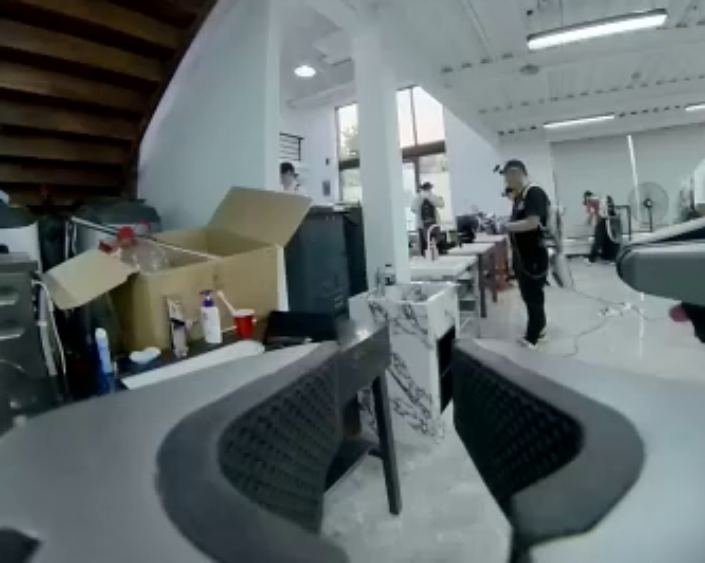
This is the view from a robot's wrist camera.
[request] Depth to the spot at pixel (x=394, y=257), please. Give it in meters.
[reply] 2.13 m.
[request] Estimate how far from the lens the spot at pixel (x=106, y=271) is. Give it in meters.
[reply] 0.90 m.
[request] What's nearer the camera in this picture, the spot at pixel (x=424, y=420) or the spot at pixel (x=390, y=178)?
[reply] The spot at pixel (x=424, y=420).
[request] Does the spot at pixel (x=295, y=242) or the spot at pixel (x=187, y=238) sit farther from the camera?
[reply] The spot at pixel (x=295, y=242).
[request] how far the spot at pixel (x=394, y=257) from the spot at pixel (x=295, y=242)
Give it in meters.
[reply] 0.68 m.
